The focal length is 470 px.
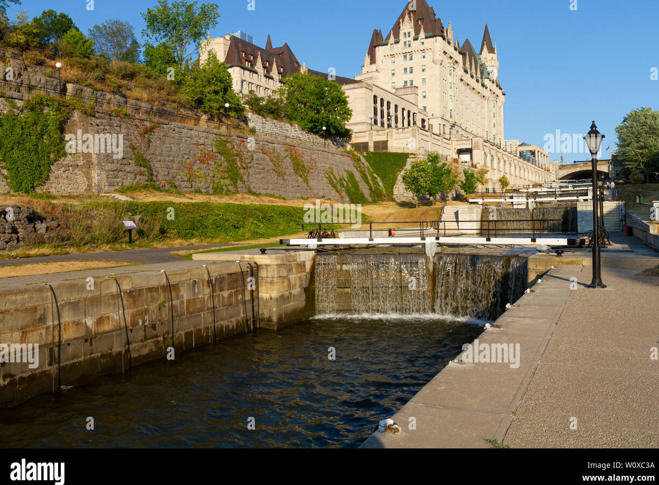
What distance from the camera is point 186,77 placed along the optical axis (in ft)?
169

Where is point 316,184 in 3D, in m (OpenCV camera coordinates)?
(-1.34, -5.84, 46.78)

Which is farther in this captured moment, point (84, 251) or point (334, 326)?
point (84, 251)

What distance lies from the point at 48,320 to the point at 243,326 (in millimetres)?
6433

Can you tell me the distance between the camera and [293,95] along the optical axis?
2538 inches

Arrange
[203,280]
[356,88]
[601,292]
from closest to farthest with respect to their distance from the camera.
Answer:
[601,292], [203,280], [356,88]

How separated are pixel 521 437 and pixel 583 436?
0.55 meters

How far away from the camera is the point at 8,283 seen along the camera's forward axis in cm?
1153

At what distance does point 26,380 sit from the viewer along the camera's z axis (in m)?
9.33

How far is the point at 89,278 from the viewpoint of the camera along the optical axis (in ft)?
35.4

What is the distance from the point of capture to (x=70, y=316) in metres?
10.2

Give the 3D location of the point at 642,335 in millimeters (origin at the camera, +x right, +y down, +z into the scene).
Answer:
(4955, 1468, 7389)

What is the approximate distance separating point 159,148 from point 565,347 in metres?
31.8

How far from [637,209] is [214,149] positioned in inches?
1368

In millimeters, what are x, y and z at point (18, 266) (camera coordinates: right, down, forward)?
(-9530, 748, 14394)

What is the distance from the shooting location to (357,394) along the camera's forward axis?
957 centimetres

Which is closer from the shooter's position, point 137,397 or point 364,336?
point 137,397

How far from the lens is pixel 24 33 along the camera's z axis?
100 feet

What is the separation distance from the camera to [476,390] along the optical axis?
5.34m

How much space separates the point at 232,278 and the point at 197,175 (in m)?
22.2

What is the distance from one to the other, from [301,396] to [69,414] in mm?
4385

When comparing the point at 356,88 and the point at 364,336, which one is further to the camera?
the point at 356,88

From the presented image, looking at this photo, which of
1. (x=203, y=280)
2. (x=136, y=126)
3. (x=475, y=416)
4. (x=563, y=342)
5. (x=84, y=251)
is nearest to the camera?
(x=475, y=416)
